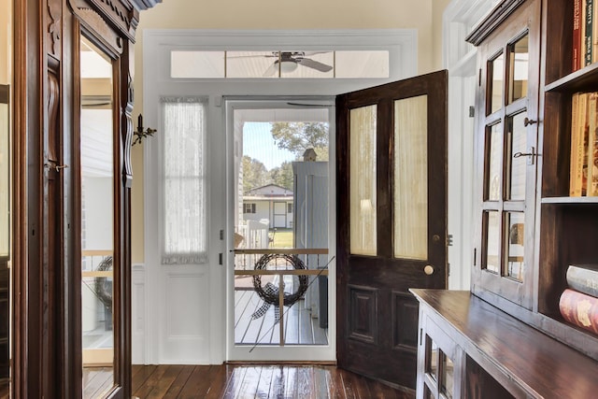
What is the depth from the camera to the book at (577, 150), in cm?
108.0
